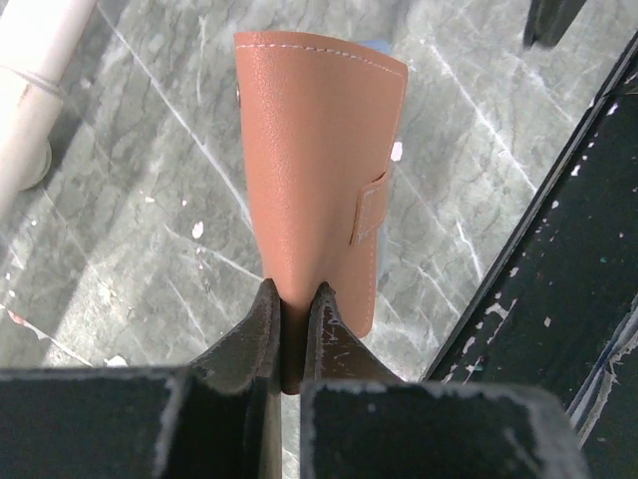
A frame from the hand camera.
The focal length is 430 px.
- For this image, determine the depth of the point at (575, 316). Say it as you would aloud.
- twenty-one centimetres
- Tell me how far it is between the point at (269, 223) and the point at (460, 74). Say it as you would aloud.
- fifteen centimetres
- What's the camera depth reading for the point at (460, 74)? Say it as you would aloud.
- twenty-two centimetres
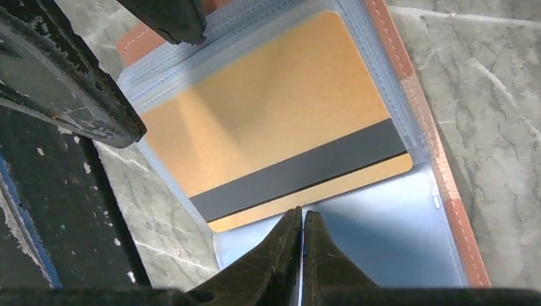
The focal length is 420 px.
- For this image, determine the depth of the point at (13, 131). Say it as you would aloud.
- twenty-three centimetres
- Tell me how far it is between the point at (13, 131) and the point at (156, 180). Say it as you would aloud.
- nine centimetres
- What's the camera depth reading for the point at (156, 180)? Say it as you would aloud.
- twenty centimetres
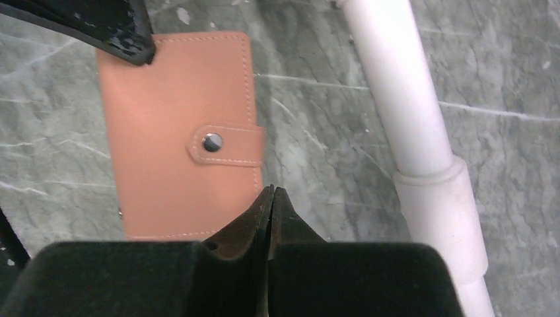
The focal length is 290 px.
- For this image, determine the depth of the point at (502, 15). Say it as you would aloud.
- seventeen centimetres
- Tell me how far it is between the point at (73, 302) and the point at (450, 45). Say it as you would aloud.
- twenty-one centimetres
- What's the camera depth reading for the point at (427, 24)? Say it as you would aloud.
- seventeen centimetres
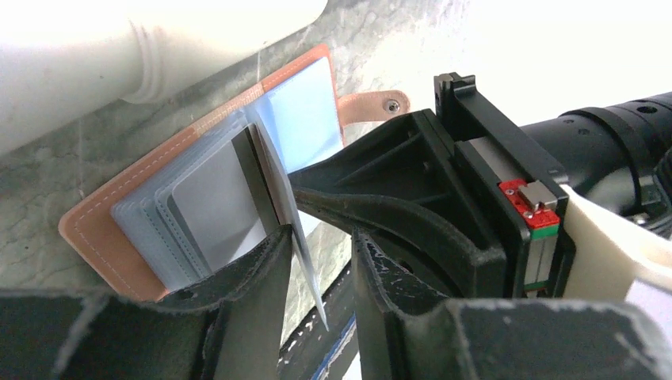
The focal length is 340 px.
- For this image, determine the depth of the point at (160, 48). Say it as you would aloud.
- six centimetres
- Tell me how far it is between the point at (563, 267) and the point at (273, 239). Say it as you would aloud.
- nine centimetres
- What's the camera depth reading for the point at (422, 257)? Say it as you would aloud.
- thirteen centimetres
